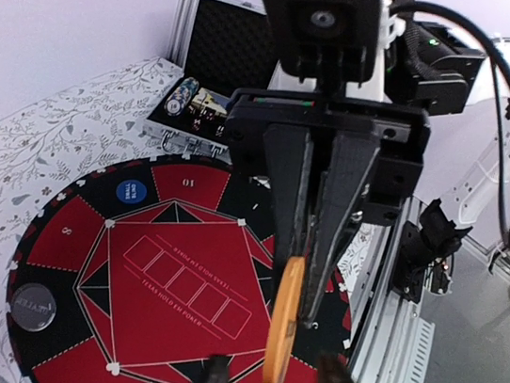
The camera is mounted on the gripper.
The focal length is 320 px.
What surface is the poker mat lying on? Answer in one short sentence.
It is lying on a white surface with a grey floral pattern.
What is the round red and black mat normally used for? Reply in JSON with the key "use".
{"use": "playing poker"}
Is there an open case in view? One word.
Yes
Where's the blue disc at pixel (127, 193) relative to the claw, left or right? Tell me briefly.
I'd say left.
